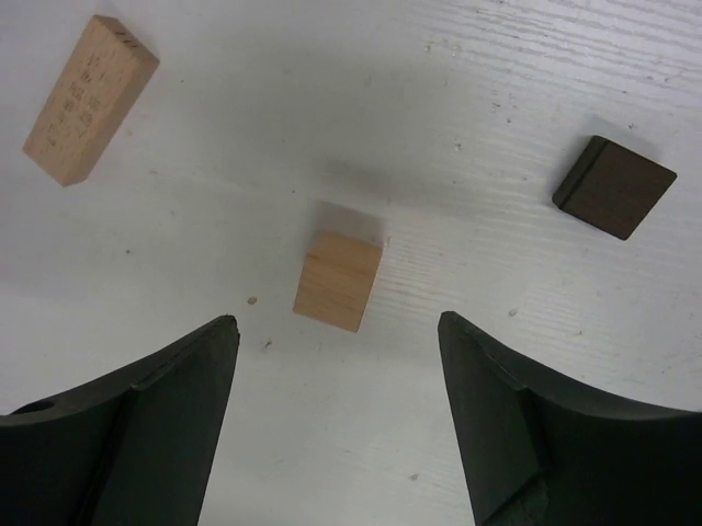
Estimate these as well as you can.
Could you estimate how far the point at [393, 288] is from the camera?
20.7 centimetres
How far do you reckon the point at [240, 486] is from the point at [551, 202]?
25.9 centimetres
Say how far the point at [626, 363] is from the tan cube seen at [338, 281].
14.3 centimetres
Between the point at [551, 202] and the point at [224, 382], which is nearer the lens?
the point at [224, 382]
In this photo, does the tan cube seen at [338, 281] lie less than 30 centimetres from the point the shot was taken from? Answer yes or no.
yes
